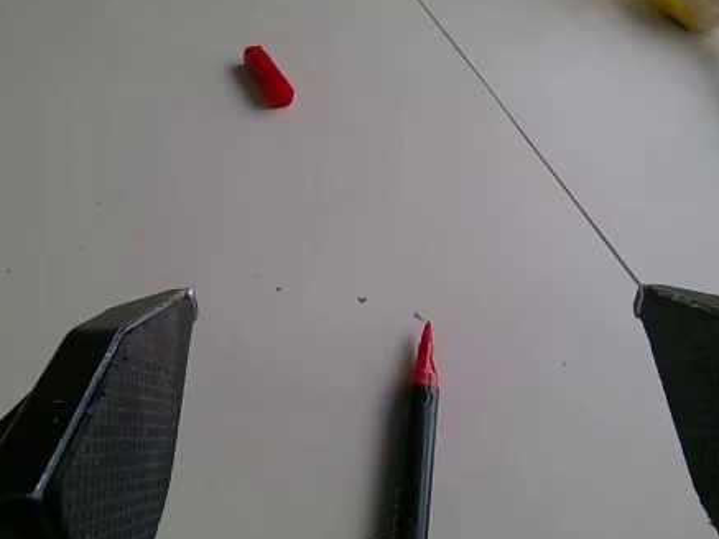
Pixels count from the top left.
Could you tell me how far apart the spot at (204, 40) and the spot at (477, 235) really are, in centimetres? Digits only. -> 16.9
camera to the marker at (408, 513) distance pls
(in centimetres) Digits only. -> 19.9
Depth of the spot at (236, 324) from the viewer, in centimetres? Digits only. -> 22.9
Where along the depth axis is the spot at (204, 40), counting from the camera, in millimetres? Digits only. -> 327
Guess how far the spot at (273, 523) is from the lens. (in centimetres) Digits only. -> 18.9
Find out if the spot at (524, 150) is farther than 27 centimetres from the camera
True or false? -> true
